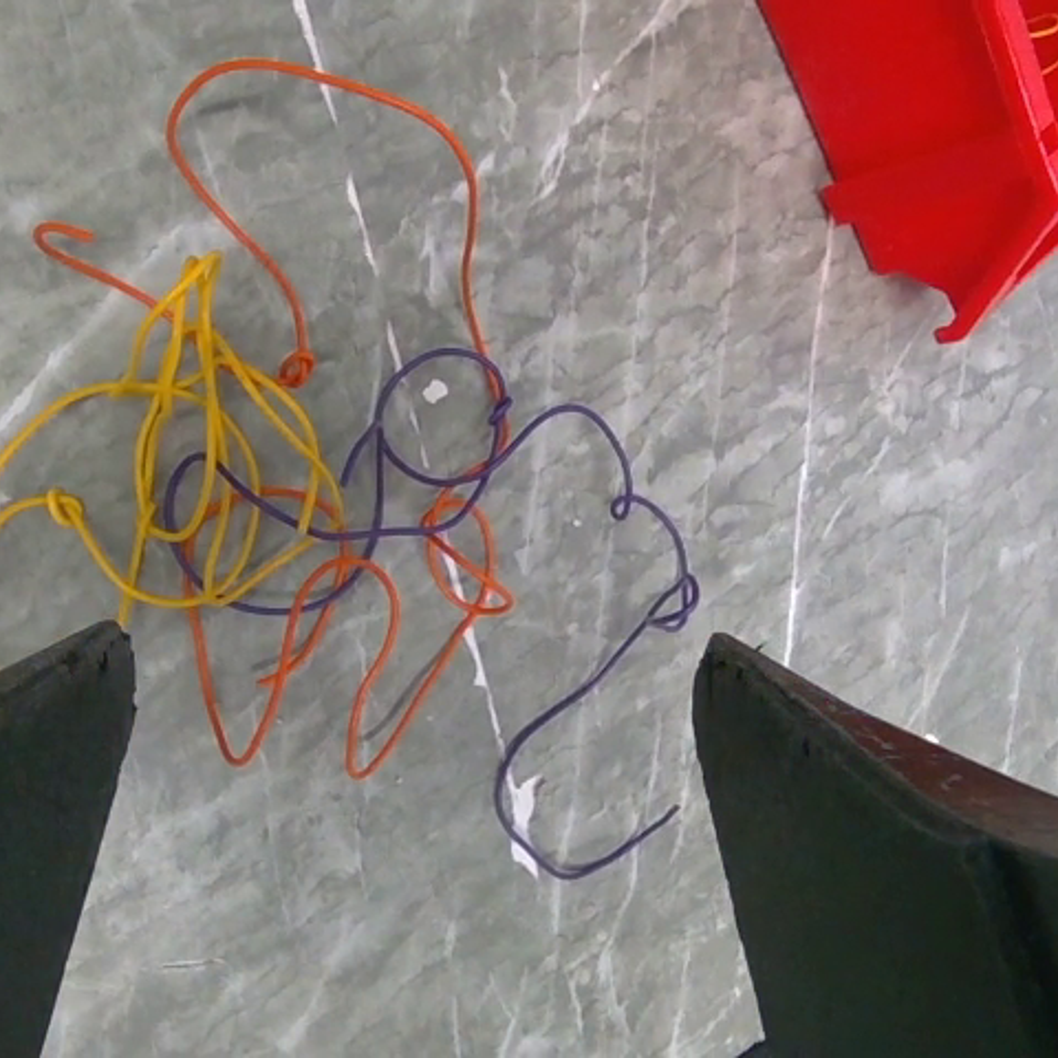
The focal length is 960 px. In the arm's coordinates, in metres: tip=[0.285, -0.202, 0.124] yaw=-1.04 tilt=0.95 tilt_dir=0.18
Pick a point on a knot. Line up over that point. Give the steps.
Knot: pixel (60, 505)
Where the gripper would land: (251, 593)
Gap right in the image: about -0.045 m
Gap up in the image: about 0.022 m
Image right, in the arm's axes = (cos(yaw), sin(yaw)) = (cos(-1.04), sin(-1.04)) = (0.506, -0.862)
Image up, in the arm's axes = (-sin(yaw), cos(yaw)) = (0.862, 0.506)
Move = gap right * image right + gap up * image up = -0.045 * (0.506, -0.862) + 0.022 * (0.862, 0.506) = (-0.004, 0.050) m
Target = tip + move = (0.285, -0.202) + (-0.004, 0.050) = (0.281, -0.152) m
Length of the move = sqrt((-0.004)^2 + 0.050^2) = 0.050 m
Lined up already (within 0.02 m)? 0.050 >= 0.02, so no
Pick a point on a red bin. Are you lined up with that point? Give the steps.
Red bin: pixel (995, 109)
Where the gripper would land: (251, 593)
Gap right in the image: about 0.184 m
Gap up in the image: about 0.132 m
Image right, in the arm's axes = (cos(yaw), sin(yaw)) = (cos(-1.04), sin(-1.04)) = (0.506, -0.862)
Image up, in the arm's axes = (-sin(yaw), cos(yaw)) = (0.862, 0.506)
Move = gap right * image right + gap up * image up = 0.184 * (0.506, -0.862) + 0.132 * (0.862, 0.506) = (0.207, -0.092) m
Target = tip + move = (0.285, -0.202) + (0.207, -0.092) = (0.492, -0.294) m
Length of the move = sqrt(0.207^2 + (-0.092)^2) = 0.227 m
Lined up (within 0.02 m)? 0.227 >= 0.02, so no
